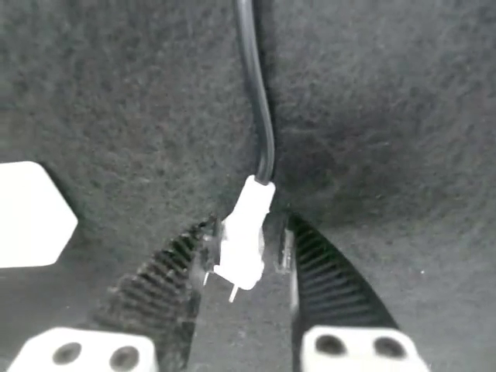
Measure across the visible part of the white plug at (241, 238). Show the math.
Actual size: about 1.4 cm
Endpoints: (222, 234), (263, 243)
Apparent size = sqrt((263 - 222)^2 + (243 - 234)^2) = 42 px
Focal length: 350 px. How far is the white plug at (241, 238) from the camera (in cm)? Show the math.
Distance from the camera = focal length * actual size / apparent size = 350 * 1.4 / 42 = 11.7 cm
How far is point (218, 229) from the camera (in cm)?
11.9
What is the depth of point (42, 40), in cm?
8.2
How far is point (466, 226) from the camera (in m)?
0.12
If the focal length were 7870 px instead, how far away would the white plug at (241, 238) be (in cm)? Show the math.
Distance from the camera = focal length * actual size / apparent size = 7870 * 1.4 / 42 = 262.3 cm
